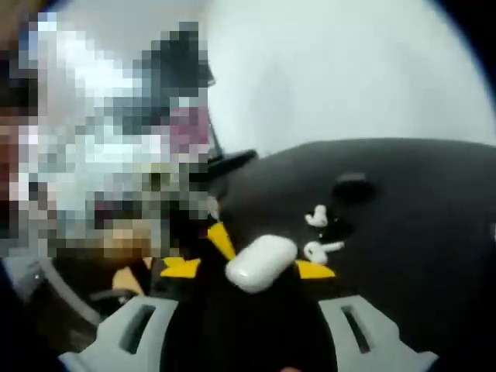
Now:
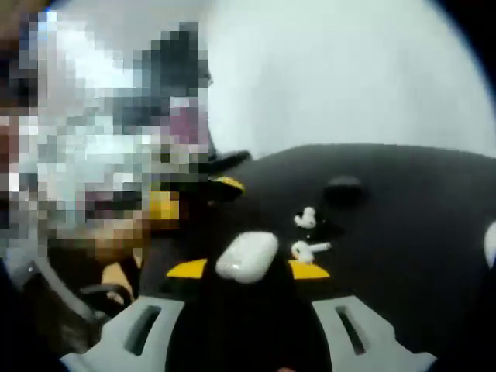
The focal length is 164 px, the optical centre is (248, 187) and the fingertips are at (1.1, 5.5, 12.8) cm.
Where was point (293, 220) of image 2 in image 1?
[304, 219]
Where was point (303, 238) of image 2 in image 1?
[316, 238]
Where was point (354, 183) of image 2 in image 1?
[364, 178]
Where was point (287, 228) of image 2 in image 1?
[299, 227]
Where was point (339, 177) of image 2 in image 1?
[348, 173]
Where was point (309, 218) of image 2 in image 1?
[321, 216]
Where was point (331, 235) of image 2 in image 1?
[344, 234]
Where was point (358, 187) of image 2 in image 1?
[368, 183]
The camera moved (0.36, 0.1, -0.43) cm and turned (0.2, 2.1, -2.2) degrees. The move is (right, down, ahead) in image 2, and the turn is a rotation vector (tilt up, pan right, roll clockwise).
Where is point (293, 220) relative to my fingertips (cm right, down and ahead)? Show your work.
In image 1: (304, 219)
Lens distortion: small
Corrected for the turn = (304, 219) rotated by (-0.2, -2.1, 2.2) degrees = (296, 221)
Disparity in x = 296 − 293 = 3 px, too small to triangulate
Depth by eye ≈ 19.0 cm
Right of the camera ≈ 5.4 cm
Down from the camera ≈ 4.0 cm
From the fingertips = (right, down, depth) − fingertips = (5.4, 4.0, 19.0) − (1.1, 5.5, 12.8) = (4.3, -1.5, 6.2) cm
Is that point where the fingertips would close? no
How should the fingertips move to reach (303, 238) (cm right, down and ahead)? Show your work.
In image 1: (316, 238)
Lens distortion: small
Corrected for the turn = (316, 238) rotated by (-0.2, -2.1, 2.2) degrees = (307, 240)
Disparity in x = 307 − 303 = 4 px, too small to triangulate
Depth by eye ≈ 15.1 cm
Right of the camera ≈ 5.5 cm
Down from the camera ≈ 5.1 cm
From the fingertips = (right, down, depth) − fingertips = (5.5, 5.1, 15.1) − (1.1, 5.5, 12.8) = (4.4, -0.4, 2.3) cm
Is that point where the fingertips would close? no
